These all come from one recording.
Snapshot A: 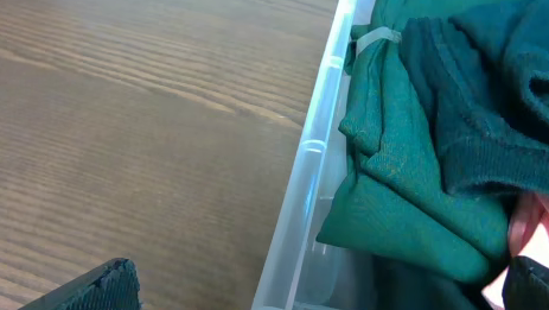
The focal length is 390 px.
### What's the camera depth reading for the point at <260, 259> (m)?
Approximately 0.246 m.

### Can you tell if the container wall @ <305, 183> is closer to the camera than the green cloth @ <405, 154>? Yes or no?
Yes.

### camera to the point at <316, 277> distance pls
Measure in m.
Approximately 0.236 m.

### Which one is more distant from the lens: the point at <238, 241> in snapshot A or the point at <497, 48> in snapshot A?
The point at <238, 241> in snapshot A.

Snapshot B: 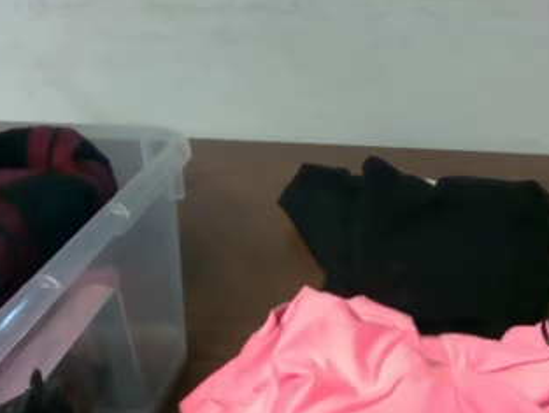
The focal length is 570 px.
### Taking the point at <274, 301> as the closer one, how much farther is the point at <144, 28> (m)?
Approximately 0.230 m.

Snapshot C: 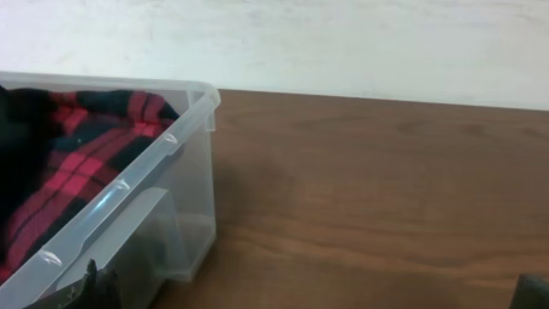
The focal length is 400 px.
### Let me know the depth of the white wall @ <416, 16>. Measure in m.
Approximately 0.529 m.

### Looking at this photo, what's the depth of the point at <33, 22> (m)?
Approximately 0.713 m.

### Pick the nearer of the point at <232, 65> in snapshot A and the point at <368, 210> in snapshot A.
The point at <368, 210> in snapshot A.

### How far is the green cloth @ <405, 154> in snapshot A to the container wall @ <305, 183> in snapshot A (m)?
Approximately 0.047 m.

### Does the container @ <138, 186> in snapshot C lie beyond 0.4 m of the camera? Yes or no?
No.

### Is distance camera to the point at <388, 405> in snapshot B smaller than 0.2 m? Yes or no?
No.

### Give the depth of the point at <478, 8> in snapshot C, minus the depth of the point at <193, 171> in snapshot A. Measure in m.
0.215 m.

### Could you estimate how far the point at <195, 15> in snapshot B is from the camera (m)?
Approximately 0.603 m.

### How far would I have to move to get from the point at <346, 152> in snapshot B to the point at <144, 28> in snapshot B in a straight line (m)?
Approximately 0.246 m.

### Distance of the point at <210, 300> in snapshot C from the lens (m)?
Approximately 0.306 m.

